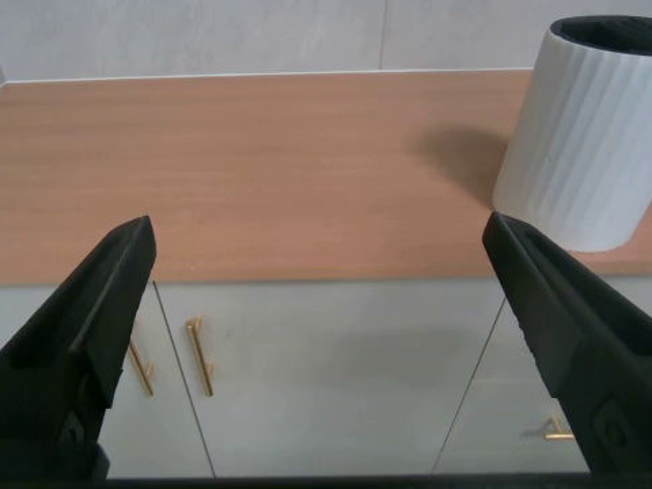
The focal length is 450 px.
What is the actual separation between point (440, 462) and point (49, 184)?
33.26 inches

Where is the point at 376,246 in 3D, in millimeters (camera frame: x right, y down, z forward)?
(54, 2, 487)

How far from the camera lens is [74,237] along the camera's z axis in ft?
1.604

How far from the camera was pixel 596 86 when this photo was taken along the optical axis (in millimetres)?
395

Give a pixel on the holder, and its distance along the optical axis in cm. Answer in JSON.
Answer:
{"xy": [610, 129], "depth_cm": 40.6}

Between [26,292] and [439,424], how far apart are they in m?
0.646

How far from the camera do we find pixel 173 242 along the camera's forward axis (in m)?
0.485

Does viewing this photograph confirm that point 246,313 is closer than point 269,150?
Yes

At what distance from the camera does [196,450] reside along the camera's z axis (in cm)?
80.7

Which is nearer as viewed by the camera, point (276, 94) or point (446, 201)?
point (446, 201)

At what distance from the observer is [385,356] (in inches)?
23.46

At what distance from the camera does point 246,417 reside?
71.1 centimetres

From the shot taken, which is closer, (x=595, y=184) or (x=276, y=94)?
(x=595, y=184)

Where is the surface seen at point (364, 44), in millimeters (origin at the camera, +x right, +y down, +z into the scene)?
(76, -407, 908)

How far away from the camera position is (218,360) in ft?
1.915

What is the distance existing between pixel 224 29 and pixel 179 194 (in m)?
0.478

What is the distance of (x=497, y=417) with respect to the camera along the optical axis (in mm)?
740

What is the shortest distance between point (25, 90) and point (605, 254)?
3.411 feet
